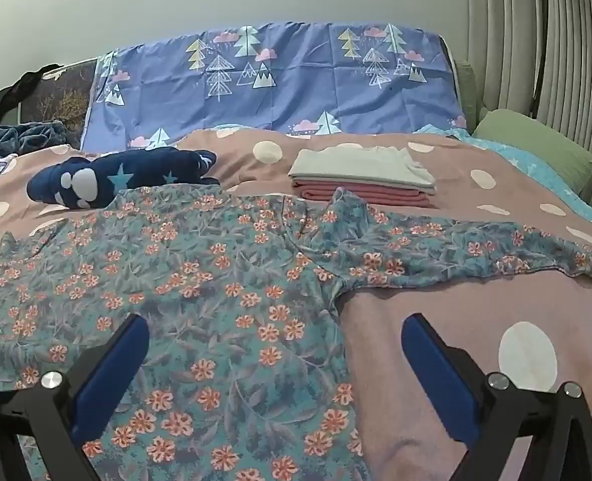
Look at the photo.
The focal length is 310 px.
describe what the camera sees A teal floral long-sleeved garment is spread out on a pink polka-dot bed, with folded cloth and a rolled navy star-print item behind it and two gripper fingers in front.
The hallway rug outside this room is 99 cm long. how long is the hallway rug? 99 cm
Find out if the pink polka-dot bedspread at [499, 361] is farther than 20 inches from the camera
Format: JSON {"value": false}
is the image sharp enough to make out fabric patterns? Yes, the patterns are clear, though fine detail is a bit soft.
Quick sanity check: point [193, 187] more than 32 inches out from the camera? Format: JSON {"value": false}
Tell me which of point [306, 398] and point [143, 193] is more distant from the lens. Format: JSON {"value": "point [143, 193]"}
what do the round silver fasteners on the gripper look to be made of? They look like metal.
